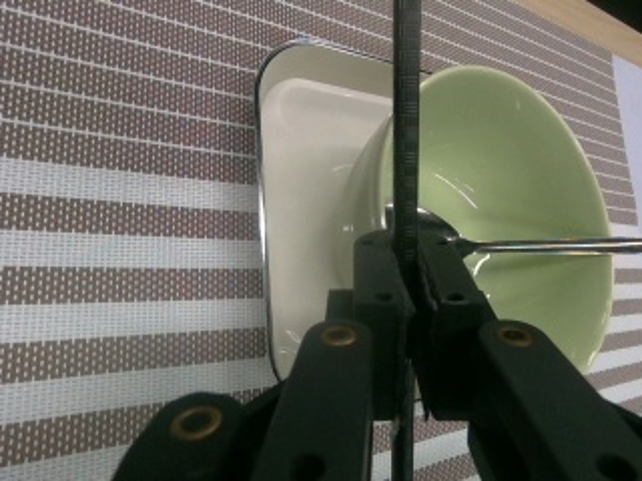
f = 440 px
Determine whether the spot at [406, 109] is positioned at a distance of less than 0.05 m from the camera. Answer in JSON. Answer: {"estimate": false}
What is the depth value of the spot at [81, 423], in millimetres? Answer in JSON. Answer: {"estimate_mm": 139}
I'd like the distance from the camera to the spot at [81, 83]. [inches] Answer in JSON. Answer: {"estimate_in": 6.1}
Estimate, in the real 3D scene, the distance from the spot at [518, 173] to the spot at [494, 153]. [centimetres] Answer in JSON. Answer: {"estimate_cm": 1.5}
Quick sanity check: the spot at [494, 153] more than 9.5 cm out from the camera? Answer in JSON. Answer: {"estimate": true}
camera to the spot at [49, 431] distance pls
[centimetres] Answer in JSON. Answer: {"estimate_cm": 13.6}
